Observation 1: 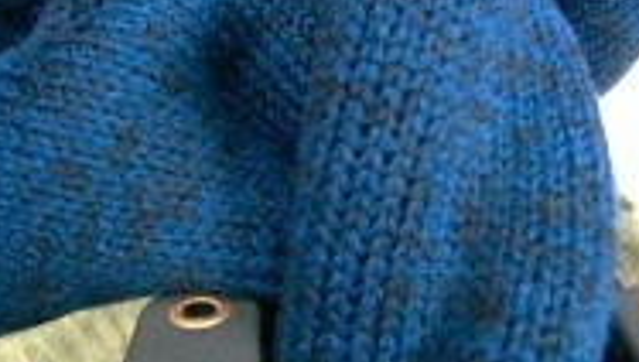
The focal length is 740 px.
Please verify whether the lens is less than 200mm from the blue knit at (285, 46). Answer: Yes.
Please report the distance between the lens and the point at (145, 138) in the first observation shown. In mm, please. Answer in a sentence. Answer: From the lens, the point at (145, 138) in the first observation shown is about 84mm away.
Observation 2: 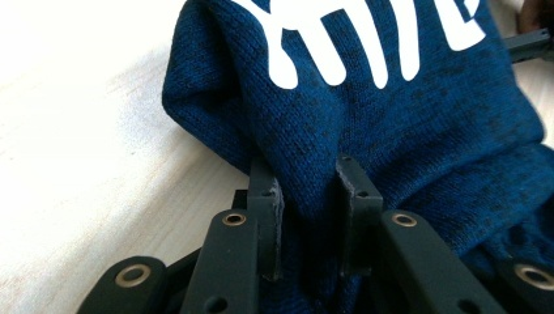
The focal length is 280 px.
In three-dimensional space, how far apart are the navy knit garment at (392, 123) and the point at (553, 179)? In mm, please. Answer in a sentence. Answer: The navy knit garment at (392, 123) and the point at (553, 179) are 78mm apart.
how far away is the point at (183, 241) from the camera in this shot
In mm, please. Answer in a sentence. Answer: In camera coordinates, the point at (183, 241) has a depth of 113mm.
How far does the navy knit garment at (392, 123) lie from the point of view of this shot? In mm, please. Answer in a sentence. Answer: Looking through the camera, the navy knit garment at (392, 123) is about 123mm away.
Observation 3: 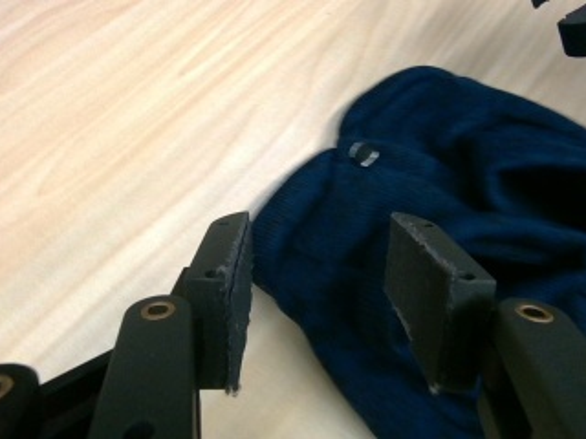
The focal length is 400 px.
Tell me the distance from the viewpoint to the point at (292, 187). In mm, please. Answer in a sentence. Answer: From the lens, the point at (292, 187) is about 188mm away.
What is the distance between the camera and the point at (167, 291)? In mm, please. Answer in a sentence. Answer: Along the camera's viewing axis, the point at (167, 291) is 180mm out.
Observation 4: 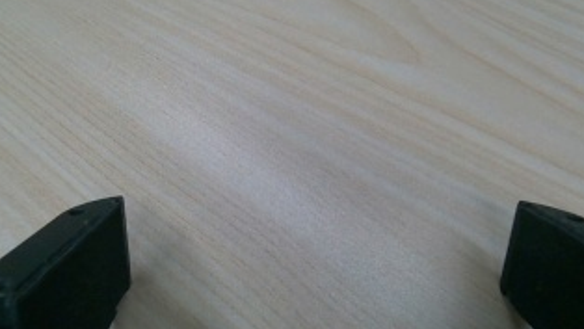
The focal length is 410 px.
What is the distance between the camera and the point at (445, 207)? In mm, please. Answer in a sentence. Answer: The camera's distance to the point at (445, 207) comes out to 111mm.
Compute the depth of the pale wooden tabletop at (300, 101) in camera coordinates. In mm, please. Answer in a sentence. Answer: From where the picture was taken, the pale wooden tabletop at (300, 101) is about 127mm away.
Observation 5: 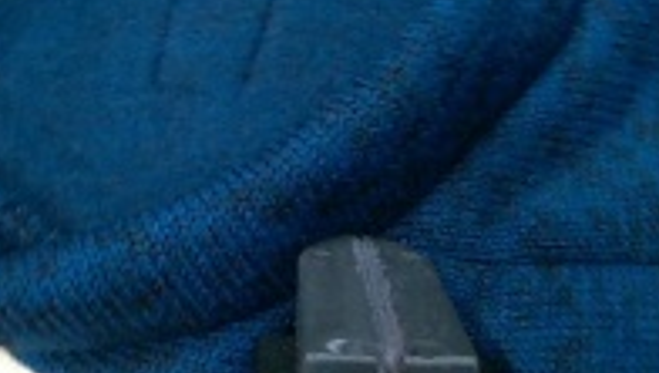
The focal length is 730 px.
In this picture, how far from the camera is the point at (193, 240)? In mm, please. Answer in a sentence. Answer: Seen from the camera, the point at (193, 240) lies at a depth of 94mm.
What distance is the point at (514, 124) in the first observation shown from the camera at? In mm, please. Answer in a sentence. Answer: The estimated depth of the point at (514, 124) in the first observation shown from the camera is 77mm.
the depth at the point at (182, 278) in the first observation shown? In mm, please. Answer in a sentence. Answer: Looking through the camera, the point at (182, 278) in the first observation shown is about 83mm away.
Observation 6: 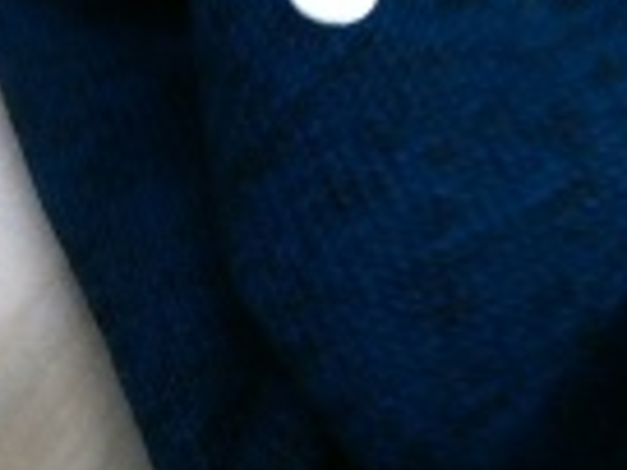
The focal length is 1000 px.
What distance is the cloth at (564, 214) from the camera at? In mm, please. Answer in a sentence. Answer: The cloth at (564, 214) lies at roughly 99mm from the camera.
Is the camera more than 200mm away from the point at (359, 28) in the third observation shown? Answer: Yes.
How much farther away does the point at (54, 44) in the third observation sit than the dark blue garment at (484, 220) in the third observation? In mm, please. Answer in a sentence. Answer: Measured from the camera, the point at (54, 44) in the third observation sits behind the dark blue garment at (484, 220) in the third observation by 53mm.
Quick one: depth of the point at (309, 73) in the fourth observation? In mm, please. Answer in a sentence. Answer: The point at (309, 73) in the fourth observation appears at a camera distance of 133mm.
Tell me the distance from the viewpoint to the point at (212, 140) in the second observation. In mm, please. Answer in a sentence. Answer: The depth at the point at (212, 140) in the second observation is 95mm.
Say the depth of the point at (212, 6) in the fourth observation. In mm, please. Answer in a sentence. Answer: The camera sees the point at (212, 6) in the fourth observation at a depth of 147mm.
